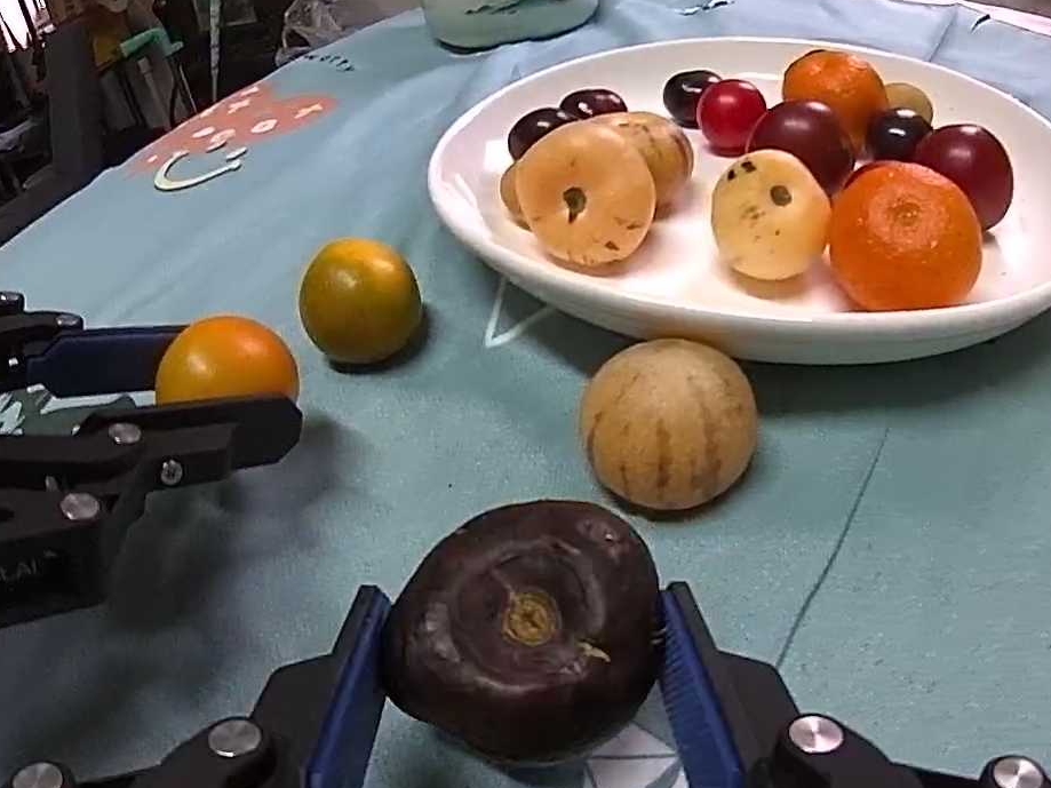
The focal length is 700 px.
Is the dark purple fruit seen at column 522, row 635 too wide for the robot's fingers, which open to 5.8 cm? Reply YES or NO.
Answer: NO
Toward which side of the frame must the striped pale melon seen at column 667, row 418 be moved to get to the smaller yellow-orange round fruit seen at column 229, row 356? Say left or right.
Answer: left
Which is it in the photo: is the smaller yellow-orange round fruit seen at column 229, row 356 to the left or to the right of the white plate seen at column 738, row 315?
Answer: left
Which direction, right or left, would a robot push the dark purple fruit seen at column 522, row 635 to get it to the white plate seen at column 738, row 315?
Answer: right
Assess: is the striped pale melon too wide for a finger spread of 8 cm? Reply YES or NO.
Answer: NO
